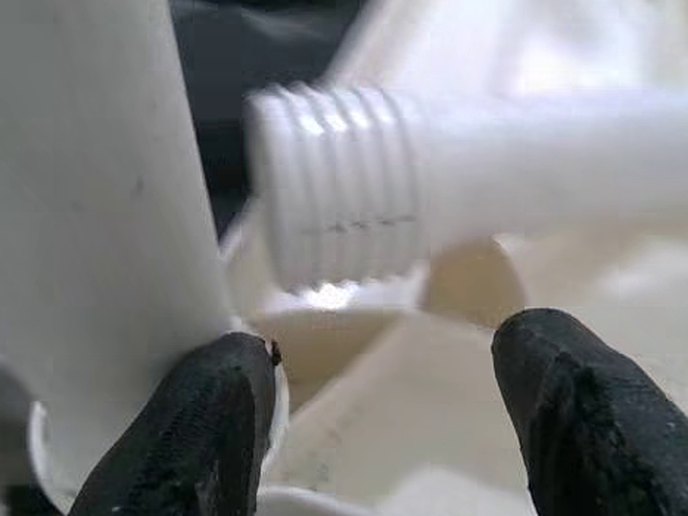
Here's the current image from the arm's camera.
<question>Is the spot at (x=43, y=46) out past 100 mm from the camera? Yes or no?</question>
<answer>no</answer>
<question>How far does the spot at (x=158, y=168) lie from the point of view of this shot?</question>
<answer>approximately 71 mm</answer>
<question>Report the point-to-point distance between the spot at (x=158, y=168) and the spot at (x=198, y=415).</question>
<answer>approximately 29 mm</answer>
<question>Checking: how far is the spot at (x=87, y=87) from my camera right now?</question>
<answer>approximately 63 mm</answer>
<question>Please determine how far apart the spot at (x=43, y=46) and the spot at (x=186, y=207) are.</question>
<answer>approximately 25 mm</answer>
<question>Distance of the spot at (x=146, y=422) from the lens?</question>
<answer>approximately 70 mm</answer>
